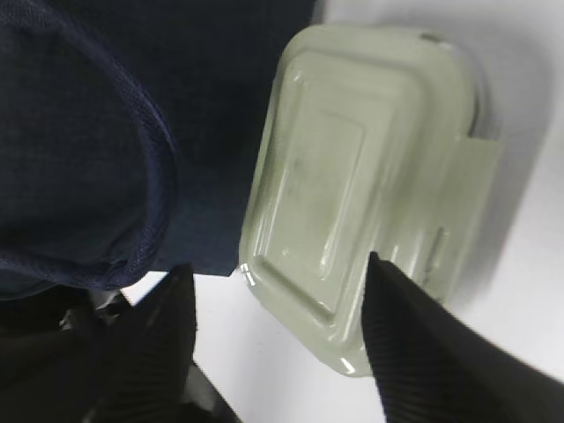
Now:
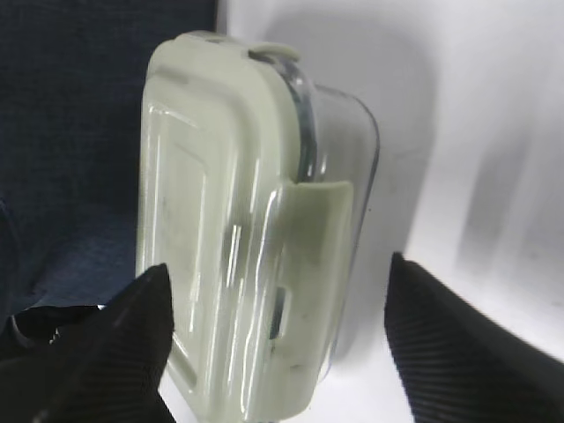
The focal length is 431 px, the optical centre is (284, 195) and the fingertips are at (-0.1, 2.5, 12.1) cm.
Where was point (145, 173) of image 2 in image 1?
[278, 138]
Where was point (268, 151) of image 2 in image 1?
[447, 110]
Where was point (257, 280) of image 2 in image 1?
[421, 221]
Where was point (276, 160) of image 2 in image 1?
[456, 117]
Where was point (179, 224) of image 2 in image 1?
[318, 181]
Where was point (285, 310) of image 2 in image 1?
[440, 248]
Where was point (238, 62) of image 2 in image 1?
[413, 42]
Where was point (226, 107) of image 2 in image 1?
[404, 77]
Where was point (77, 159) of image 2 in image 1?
[200, 124]
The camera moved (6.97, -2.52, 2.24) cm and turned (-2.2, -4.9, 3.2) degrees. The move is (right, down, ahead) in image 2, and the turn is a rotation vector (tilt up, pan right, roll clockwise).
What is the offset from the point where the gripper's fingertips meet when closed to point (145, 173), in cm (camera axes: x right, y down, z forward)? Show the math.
In image 1: (278, 138)
Lens distortion: small
With the camera's turn undone = (278, 138) rotated by (2.2, 4.9, -3.2) degrees = (311, 120)
Disparity in x = 311 - 145 = 166 px
Pixels from centre = 311 - 284 = 27 px
Depth = (focal length * move right - pixels from centre * move ahead) / disparity = (431 * 6.97 - 27 * 2.24) / 166 = (3004.07 - 60.48) / 166 = 2943.59 / 166 = 17.7 cm
Right of the camera = (x - centre x) * depth / focal length = (145 - 284) * 17.7 / 431 = -5.7 cm
Down from the camera = (y - centre y) * depth / focal length = (173 - 195) * 17.7 / 431 = -0.9 cm
From the fingertips = (right, down, depth) - fingertips = (-5.7, -0.9, 17.7) - (-0.1, 2.5, 12.1) = (-5.6, -3.4, 5.6) cm
Between the fingers? no
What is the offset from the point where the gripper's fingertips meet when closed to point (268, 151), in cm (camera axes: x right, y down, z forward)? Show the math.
In image 1: (447, 110)
Lens distortion: small
With the camera's turn undone = (447, 110) rotated by (2.2, 4.9, -3.2) degrees = (487, 79)
Disparity in x = 487 - 268 = 219 px
Pixels from centre = 487 - 284 = 203 px
Depth = (focal length * move right - pixels from centre * move ahead) / disparity = (431 * 6.97 - 203 * 2.24) / 219 = (3004.07 - 454.72) / 219 = 2549.35 / 219 = 11.6 cm
Right of the camera = (x - centre x) * depth / focal length = (268 - 284) * 11.6 / 431 = -0.4 cm
Down from the camera = (y - centre y) * depth / focal length = (151 - 195) * 11.6 / 431 = -1.2 cm
From the fingertips = (right, down, depth) - fingertips = (-0.4, -1.2, 11.6) - (-0.1, 2.5, 12.1) = (-0.3, -3.7, -0.5) cm
Between the fingers? no
